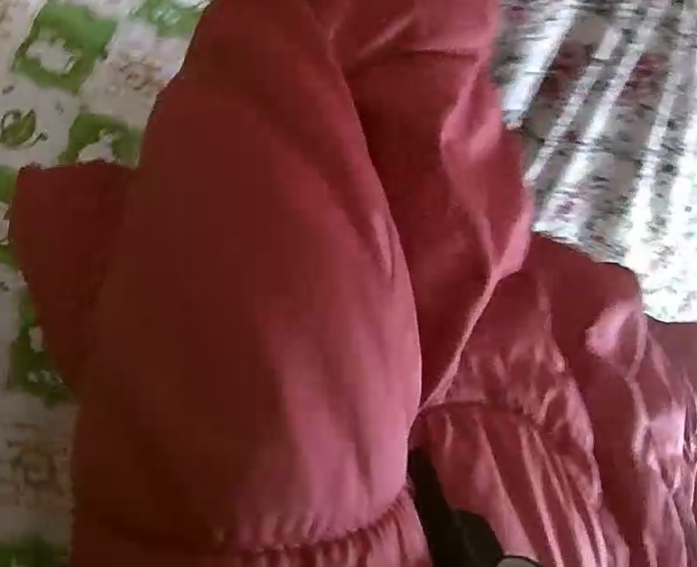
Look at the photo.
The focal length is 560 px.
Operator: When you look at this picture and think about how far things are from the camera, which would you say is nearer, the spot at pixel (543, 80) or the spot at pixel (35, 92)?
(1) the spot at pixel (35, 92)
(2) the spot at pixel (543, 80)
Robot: 1
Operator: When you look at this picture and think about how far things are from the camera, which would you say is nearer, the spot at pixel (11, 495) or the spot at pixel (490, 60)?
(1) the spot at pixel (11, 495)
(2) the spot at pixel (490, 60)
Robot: 1
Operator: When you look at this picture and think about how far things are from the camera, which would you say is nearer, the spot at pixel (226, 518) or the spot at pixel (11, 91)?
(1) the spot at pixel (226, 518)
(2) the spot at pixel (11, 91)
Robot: 1
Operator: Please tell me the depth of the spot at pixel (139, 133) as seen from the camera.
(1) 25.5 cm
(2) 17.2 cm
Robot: 1
